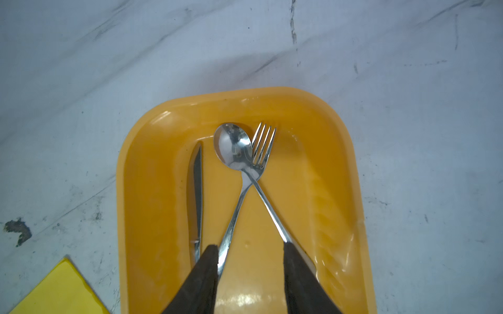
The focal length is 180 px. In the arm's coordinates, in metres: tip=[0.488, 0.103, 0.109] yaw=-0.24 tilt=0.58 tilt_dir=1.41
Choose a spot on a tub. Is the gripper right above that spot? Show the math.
Tub: pixel (313, 190)
Going straight down, the gripper lands at: (251, 214)
Gap right in the image ≈ 0.063 m
Gap up in the image ≈ 0.023 m
Image right, in the arm's axes = (cos(yaw), sin(yaw)) = (cos(-0.24), sin(-0.24)) = (0.971, -0.238)
Image up, in the arm's axes = (-sin(yaw), cos(yaw)) = (0.238, 0.971)
Move = gap right × image right + gap up × image up = 0.063 × (0.971, -0.238) + 0.023 × (0.238, 0.971) = (0.067, 0.007) m
Goal = tip + move = (0.488, 0.103) + (0.067, 0.007) = (0.555, 0.110) m
Distance to move = √(0.067² + 0.007²) = 0.067 m
Lined up (within 0.02 m)? 0.067 ≥ 0.02, so no
